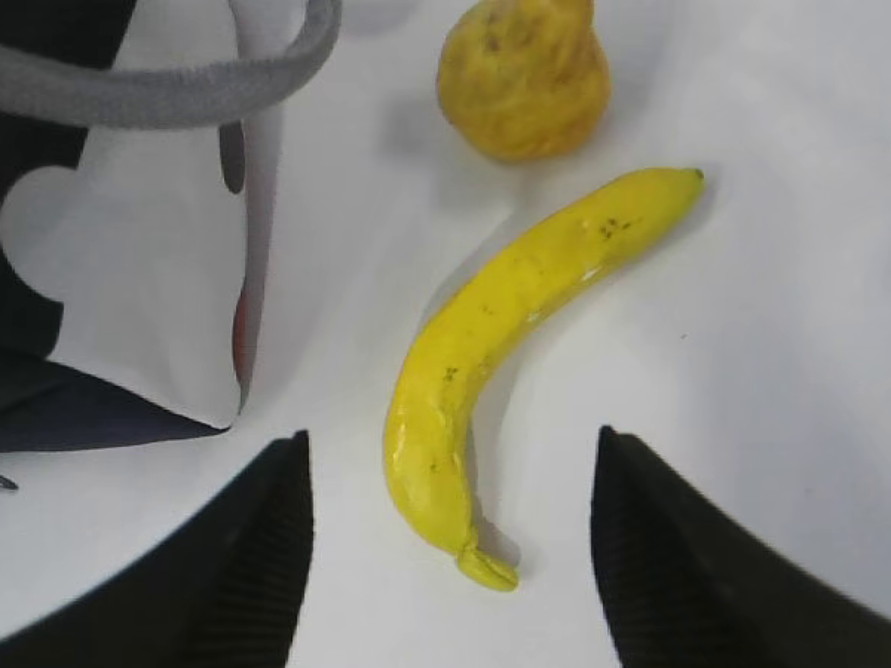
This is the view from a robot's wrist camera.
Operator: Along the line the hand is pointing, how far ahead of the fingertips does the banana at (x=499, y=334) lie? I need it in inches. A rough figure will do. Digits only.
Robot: 6
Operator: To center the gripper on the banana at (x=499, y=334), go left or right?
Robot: right
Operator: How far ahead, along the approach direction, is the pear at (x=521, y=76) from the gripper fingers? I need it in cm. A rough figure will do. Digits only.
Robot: 20
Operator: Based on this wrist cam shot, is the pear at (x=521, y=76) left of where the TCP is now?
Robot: No.
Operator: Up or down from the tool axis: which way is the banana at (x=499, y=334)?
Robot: down
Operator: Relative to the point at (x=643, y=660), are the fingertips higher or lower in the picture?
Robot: Higher.
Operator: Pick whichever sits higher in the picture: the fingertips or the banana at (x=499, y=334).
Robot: The banana at (x=499, y=334).
